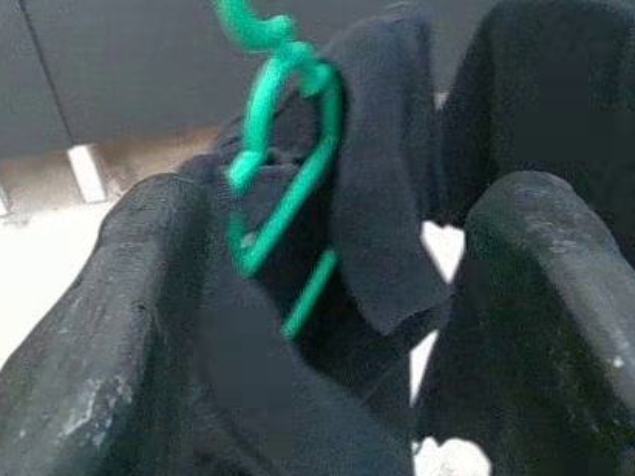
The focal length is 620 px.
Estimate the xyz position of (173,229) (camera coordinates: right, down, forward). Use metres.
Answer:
(-0.018, -0.001, 0.079)

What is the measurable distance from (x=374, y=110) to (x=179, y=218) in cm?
11.9

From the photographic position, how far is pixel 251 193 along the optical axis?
173 mm

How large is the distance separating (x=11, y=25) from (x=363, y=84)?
763 mm

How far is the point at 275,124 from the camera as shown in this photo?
18.1 cm

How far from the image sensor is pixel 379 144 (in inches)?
7.63

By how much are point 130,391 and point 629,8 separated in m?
0.204

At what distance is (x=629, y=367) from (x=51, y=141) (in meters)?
0.991

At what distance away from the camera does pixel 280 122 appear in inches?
7.15

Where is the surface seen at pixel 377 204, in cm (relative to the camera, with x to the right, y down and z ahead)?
(1.9, -1.1, 20.0)

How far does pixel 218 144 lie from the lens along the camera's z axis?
0.574 ft

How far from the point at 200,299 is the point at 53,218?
115.1 centimetres

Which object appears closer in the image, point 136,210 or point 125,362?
point 125,362

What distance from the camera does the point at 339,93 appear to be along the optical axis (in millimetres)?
188

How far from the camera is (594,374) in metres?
0.064

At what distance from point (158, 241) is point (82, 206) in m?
1.165

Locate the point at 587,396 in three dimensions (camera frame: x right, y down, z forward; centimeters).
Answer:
(2.7, 1.6, 6.5)

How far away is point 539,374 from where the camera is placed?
0.075m

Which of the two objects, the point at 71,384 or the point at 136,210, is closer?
the point at 71,384

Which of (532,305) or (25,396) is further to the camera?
(532,305)

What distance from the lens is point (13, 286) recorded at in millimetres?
1032
